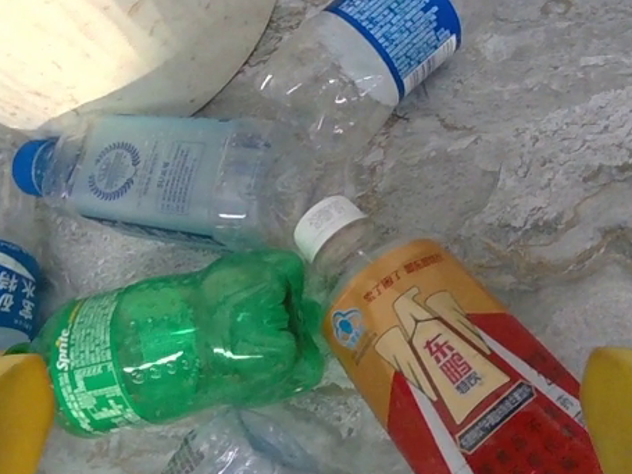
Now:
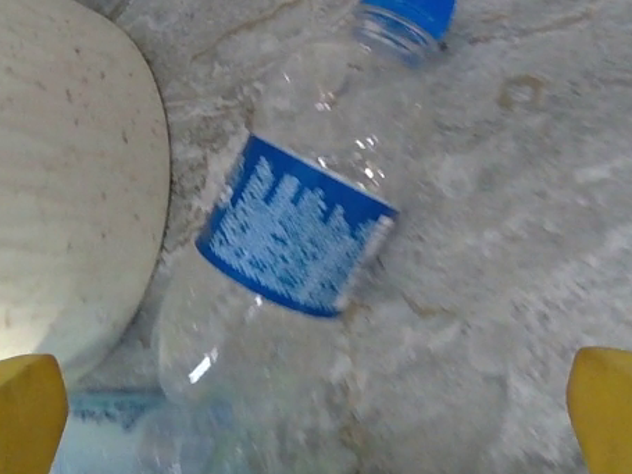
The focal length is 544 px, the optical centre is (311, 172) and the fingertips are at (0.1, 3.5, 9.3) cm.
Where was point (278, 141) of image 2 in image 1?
out of view
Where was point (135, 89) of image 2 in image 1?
out of view
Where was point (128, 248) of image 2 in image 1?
[232, 41]
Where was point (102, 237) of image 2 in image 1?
[224, 17]
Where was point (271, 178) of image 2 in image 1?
out of view
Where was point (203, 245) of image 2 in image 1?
[333, 7]
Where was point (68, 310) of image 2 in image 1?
[181, 57]
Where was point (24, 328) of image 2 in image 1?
[154, 45]
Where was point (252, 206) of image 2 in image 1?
out of view
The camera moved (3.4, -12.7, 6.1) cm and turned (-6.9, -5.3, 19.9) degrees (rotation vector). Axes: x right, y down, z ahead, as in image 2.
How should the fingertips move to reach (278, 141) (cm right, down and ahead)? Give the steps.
In image 1: out of view, so can't triangulate
Depth ≈ 16.5 cm
Right of the camera = (x − centre x) × depth ÷ focal length = (278 − 311) × 16.5 ÷ 544 = -1.0 cm
Down from the camera = (y − centre y) × depth ÷ focal length = (141 − 172) × 16.5 ÷ 544 = -0.9 cm
Offset = (right, down, depth) − fingertips = (-1.0, -0.9, 16.5) − (0.1, 3.5, 9.3) = (-1.1, -4.4, 7.2) cm
If I closed now, would that point be between the fingertips? no
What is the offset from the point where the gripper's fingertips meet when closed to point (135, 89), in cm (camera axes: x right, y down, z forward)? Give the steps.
In image 1: out of view, so can't triangulate
Depth ≈ 25.2 cm
Right of the camera = (x − centre x) × depth ÷ focal length = (135 − 311) × 25.2 ÷ 544 = -8.2 cm
Down from the camera = (y − centre y) × depth ÷ focal length = (89 − 172) × 25.2 ÷ 544 = -3.8 cm
Offset = (right, down, depth) − fingertips = (-8.2, -3.8, 25.2) − (0.1, 3.5, 9.3) = (-8.3, -7.3, 15.9) cm
If I closed now, would that point be between the fingertips? no
